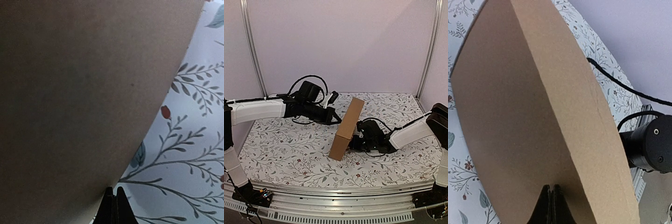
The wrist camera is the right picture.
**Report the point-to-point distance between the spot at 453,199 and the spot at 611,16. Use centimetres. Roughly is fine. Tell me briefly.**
~71 cm

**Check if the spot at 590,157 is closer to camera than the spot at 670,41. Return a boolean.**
true

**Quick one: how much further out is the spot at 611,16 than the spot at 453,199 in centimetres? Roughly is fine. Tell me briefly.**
The spot at 611,16 is farther by 36 cm.

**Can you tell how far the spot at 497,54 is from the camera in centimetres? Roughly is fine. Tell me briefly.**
Maybe 11 cm.

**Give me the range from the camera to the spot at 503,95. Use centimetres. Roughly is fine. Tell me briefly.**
It's 11 cm away.

